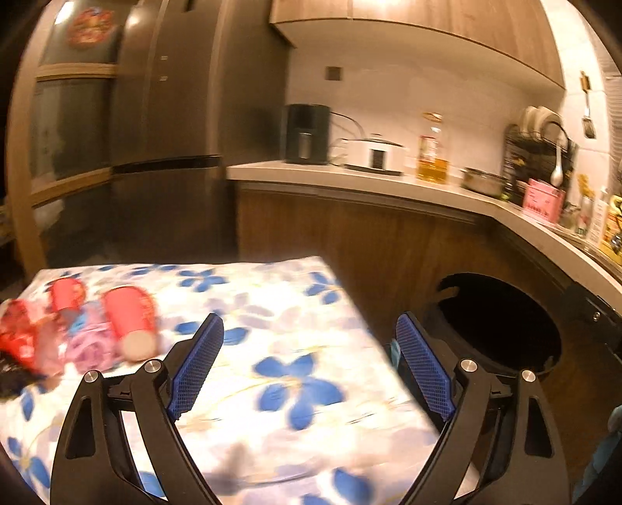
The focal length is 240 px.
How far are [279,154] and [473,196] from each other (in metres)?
1.004

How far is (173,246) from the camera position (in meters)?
0.903

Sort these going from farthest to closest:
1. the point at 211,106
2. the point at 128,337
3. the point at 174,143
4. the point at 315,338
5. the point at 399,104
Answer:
1. the point at 399,104
2. the point at 174,143
3. the point at 211,106
4. the point at 315,338
5. the point at 128,337

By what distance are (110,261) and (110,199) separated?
0.390 metres

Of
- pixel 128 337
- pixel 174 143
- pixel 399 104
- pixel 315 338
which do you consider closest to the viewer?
pixel 128 337

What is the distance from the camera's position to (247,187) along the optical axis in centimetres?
86.3

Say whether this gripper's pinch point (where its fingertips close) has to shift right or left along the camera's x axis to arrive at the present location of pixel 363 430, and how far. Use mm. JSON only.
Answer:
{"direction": "right", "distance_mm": 52}

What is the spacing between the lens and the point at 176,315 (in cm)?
30.0

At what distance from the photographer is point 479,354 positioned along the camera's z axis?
176mm

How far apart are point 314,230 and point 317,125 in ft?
1.780

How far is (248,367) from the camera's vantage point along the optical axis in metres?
0.238

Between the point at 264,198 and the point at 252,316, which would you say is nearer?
the point at 252,316

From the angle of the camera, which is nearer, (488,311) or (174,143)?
(488,311)

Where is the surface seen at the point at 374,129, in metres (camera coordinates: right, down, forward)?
(0.352, -0.667, 1.133)

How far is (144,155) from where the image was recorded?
30.29 inches

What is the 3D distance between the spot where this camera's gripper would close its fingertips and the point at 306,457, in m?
0.142

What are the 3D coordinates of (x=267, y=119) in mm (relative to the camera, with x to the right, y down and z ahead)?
(-207, -667, 1041)

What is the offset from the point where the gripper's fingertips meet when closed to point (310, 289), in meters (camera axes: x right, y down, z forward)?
(0.002, 0.028, 0.291)

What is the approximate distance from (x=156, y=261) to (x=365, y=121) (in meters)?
1.283

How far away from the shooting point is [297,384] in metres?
0.231

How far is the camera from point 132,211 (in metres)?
0.908

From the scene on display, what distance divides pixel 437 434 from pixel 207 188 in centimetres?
87.2

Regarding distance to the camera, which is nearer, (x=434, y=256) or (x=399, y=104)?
(x=434, y=256)

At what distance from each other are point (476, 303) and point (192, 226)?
0.911 m

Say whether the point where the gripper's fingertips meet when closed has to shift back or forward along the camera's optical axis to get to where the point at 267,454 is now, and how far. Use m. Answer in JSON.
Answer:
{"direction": "forward", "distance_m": 0.020}

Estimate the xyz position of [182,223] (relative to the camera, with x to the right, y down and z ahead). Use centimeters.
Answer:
(-49.4, -12.0, 84.3)

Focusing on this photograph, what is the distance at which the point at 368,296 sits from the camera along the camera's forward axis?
2.989 feet
